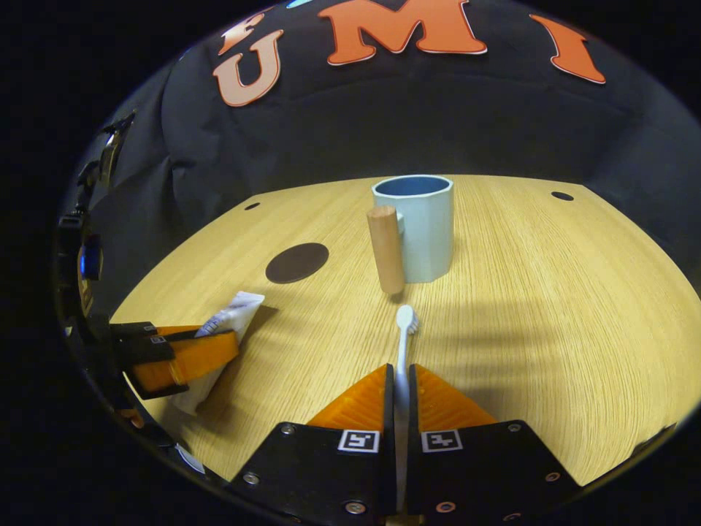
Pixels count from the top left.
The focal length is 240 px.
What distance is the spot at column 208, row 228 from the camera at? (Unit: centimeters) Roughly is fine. 61
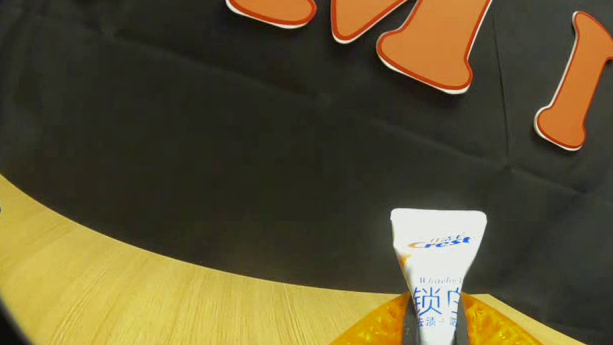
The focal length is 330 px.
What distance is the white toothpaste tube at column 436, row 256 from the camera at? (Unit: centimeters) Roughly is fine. 12
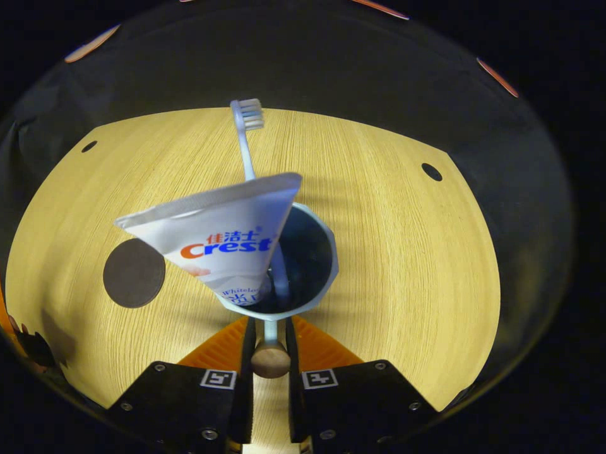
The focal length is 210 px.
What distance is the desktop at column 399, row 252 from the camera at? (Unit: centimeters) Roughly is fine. 23
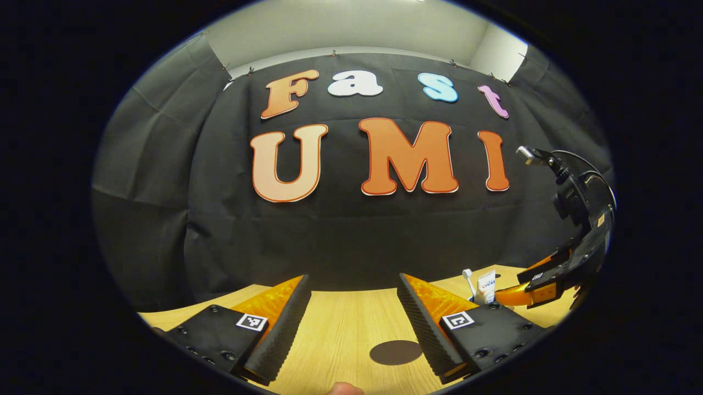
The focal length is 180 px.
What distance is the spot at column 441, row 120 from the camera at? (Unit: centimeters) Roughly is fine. 63
